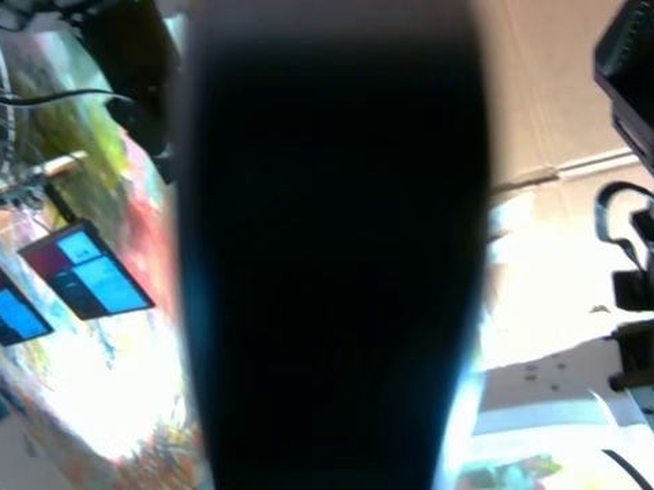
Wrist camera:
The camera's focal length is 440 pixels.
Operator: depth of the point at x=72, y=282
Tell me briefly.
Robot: In this image, the depth of the point at x=72, y=282 is roughly 154.8 cm.
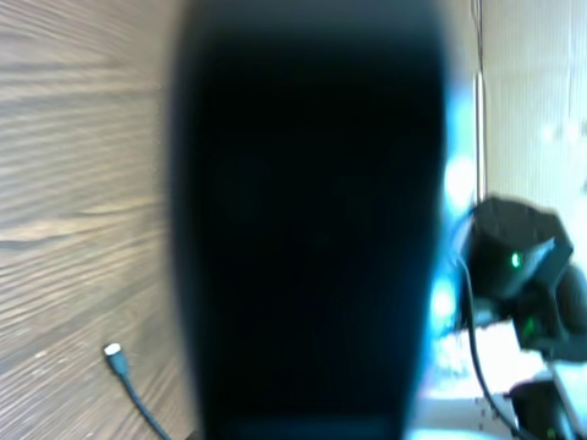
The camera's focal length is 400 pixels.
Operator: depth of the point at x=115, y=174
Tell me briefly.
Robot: In this image, the depth of the point at x=115, y=174 is roughly 33.2 cm.
